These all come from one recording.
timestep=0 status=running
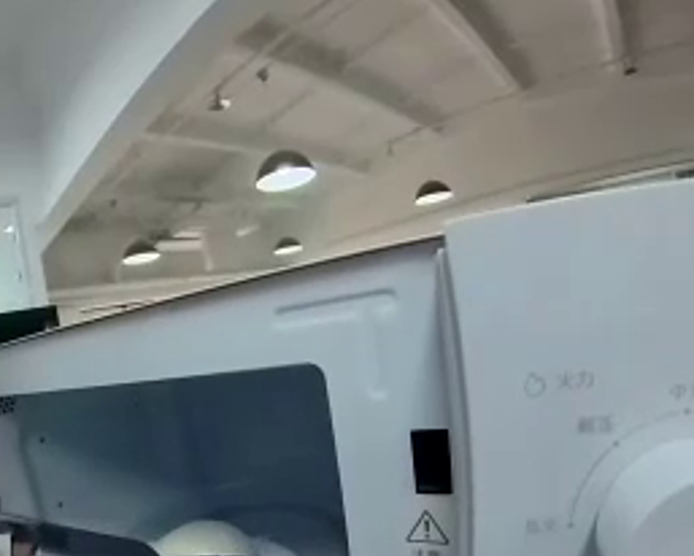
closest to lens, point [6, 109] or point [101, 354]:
point [101, 354]
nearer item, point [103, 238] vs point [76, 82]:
point [76, 82]
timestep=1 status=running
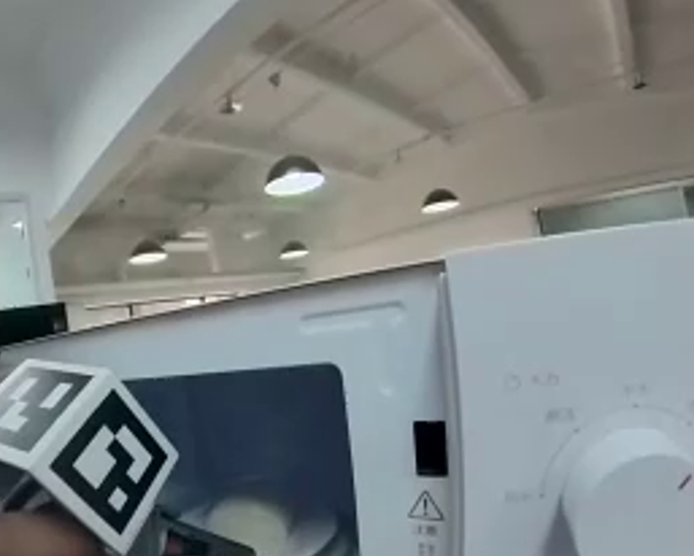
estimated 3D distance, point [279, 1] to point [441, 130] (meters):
4.6
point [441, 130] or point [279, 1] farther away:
point [441, 130]
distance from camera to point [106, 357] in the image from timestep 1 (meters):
0.2
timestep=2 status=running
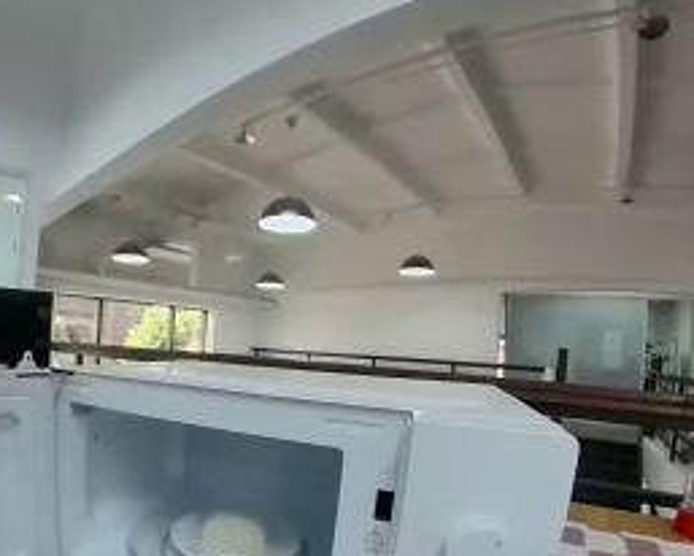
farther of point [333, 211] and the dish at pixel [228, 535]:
point [333, 211]
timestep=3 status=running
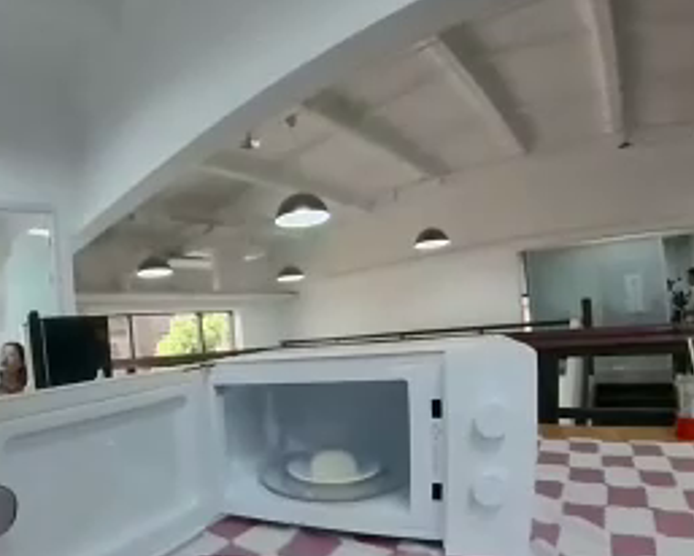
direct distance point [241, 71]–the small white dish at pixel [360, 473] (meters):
2.0
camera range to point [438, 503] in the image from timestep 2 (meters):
0.2
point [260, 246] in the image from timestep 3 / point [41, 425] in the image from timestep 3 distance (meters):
6.0
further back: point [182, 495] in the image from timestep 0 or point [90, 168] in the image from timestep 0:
point [90, 168] in the image from timestep 0
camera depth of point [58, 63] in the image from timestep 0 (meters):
2.3
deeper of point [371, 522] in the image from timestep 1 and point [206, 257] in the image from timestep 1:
point [206, 257] in the image from timestep 1
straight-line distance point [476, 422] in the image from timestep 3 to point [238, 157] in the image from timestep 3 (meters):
4.7
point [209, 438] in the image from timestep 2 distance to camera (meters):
0.6
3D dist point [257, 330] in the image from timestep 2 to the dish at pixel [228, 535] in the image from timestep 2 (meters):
5.4
